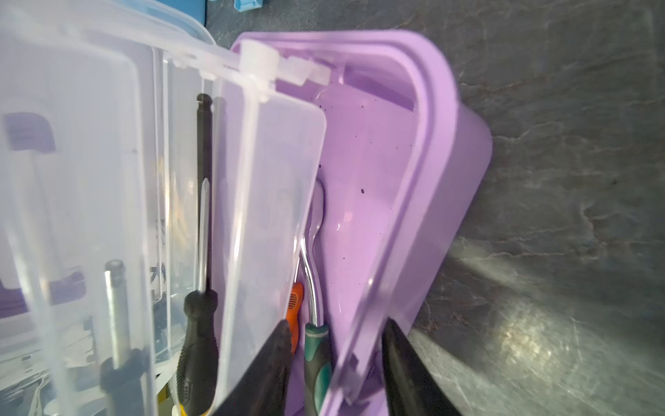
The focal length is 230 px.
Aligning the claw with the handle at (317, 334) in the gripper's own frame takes 13 mm to the left and 76 mm down.
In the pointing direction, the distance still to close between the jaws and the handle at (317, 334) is 56 mm.
